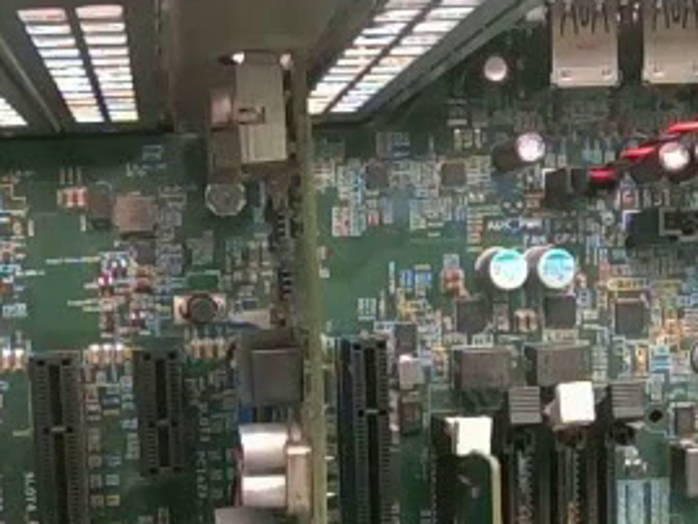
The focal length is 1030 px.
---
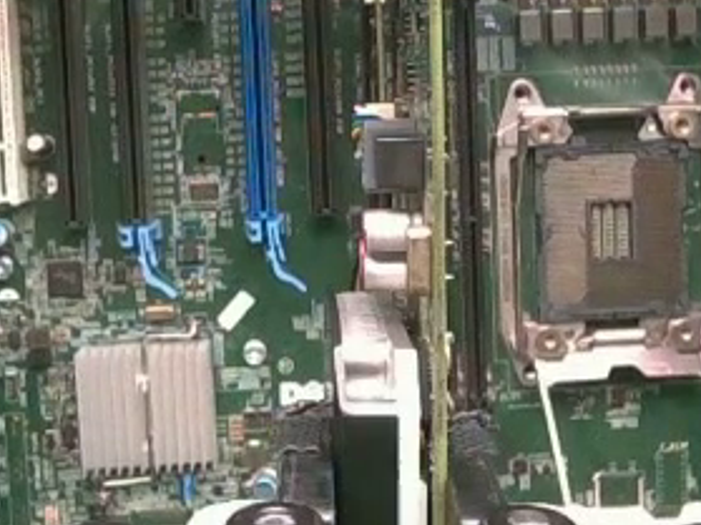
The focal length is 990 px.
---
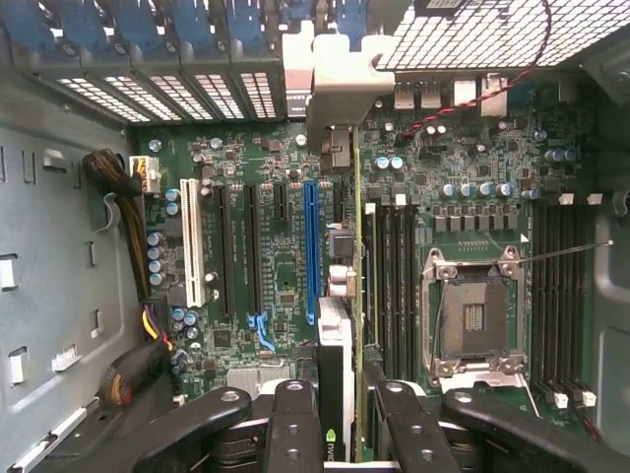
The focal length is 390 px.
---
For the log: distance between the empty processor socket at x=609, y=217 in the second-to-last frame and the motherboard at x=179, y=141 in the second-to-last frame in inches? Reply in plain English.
Best guess: 5.7 in.
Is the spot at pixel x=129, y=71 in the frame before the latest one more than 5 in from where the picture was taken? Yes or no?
yes
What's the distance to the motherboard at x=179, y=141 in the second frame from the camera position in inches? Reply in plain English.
It's 12.7 in away.
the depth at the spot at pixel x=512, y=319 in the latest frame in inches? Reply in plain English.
The camera is 11.2 in from the spot at pixel x=512, y=319 in the latest frame.
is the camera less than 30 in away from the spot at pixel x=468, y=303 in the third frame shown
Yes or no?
yes
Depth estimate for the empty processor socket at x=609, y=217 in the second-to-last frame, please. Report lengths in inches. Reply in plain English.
Depth: 13.2 in.
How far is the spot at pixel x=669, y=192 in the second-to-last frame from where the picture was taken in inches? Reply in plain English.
About 13.2 in from the camera.
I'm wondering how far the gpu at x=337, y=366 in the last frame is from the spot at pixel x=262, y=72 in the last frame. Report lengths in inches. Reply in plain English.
roughly 5.1 in
